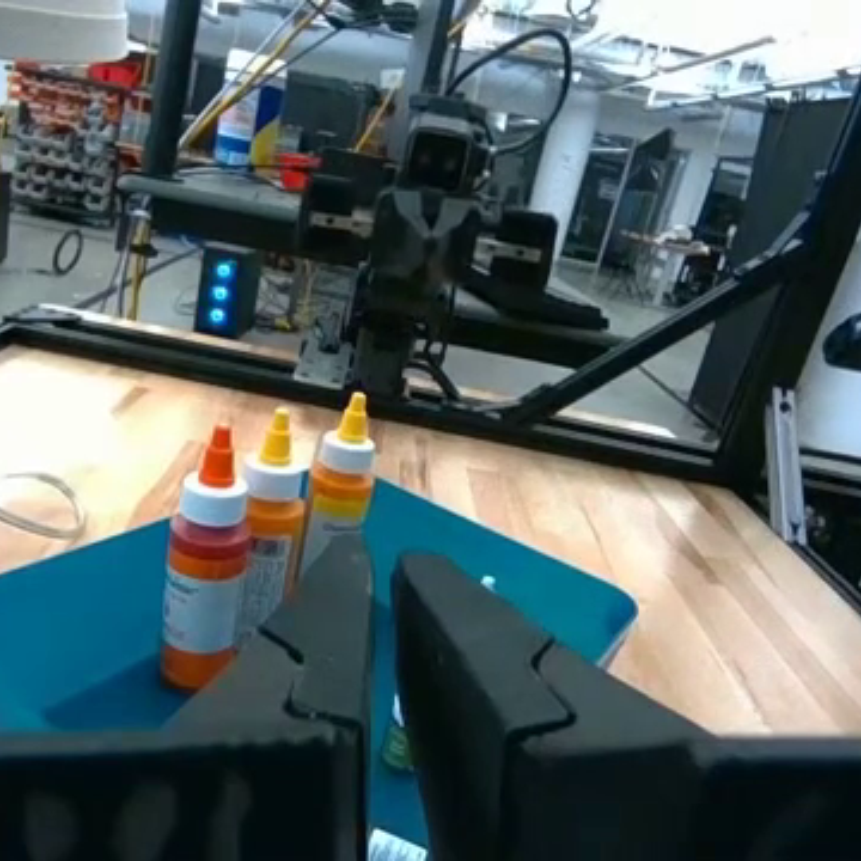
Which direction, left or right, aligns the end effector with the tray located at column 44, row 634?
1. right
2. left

2

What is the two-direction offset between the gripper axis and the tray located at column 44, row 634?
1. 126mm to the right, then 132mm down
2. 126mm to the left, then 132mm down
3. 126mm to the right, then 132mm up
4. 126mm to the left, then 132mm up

2

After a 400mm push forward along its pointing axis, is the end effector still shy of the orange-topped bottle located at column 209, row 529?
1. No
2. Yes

1

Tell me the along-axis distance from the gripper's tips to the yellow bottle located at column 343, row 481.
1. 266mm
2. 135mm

1

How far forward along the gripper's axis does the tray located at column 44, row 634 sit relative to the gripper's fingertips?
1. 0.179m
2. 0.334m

1

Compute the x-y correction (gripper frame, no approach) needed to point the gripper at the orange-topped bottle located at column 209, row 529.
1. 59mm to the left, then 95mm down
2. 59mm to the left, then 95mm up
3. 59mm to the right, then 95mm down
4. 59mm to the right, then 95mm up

1

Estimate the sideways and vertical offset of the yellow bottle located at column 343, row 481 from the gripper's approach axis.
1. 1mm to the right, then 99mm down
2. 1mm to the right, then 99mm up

1

